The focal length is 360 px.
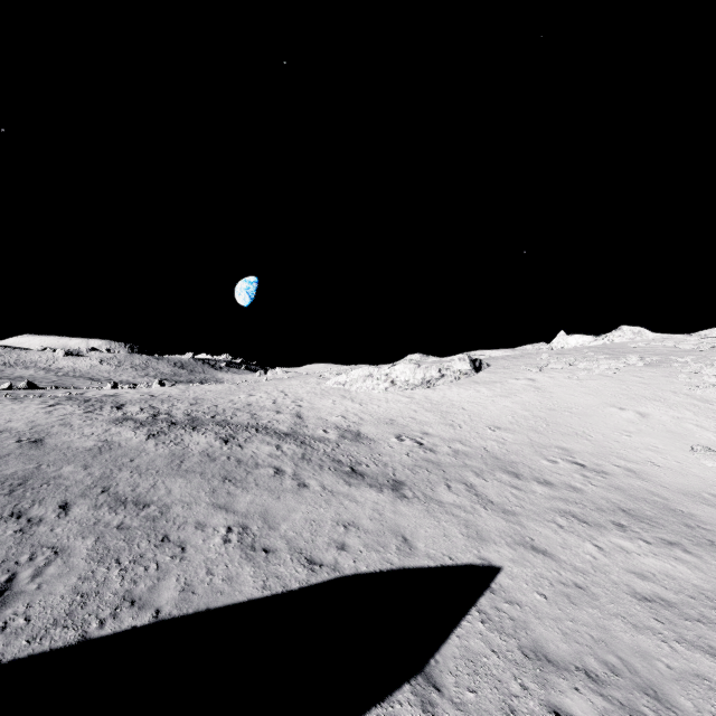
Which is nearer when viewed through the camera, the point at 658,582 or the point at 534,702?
the point at 534,702

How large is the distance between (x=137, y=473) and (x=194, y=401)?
66.0ft

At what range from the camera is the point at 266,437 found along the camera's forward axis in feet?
64.3

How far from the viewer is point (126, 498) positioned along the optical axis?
11422 mm

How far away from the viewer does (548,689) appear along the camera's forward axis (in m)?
6.39

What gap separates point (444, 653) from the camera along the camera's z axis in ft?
23.0

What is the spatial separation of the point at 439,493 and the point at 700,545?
8086 millimetres

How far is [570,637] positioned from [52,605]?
10.6 m

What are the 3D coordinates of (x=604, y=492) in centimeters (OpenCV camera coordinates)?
(996, 545, 1446)

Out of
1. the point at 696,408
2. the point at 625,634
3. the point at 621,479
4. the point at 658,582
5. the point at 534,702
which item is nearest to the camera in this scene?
the point at 534,702

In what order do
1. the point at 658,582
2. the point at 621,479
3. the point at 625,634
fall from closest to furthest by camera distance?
the point at 625,634 < the point at 658,582 < the point at 621,479

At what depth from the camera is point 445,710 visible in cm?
591

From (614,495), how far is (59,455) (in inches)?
872

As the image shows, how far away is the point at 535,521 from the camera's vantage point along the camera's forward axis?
12.3 meters

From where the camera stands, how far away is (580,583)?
938 centimetres

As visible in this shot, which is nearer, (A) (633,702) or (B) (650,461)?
(A) (633,702)

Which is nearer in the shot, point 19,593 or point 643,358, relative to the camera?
point 19,593

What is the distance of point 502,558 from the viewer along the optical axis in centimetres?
1021

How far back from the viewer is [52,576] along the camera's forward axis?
25.6ft

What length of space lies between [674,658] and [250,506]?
36.2 ft

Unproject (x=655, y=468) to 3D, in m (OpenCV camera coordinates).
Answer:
(13.57, 5.04, 16.36)

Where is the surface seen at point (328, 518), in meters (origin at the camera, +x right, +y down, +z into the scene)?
(-0.96, 5.20, 11.59)

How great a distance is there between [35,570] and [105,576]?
1.53 metres
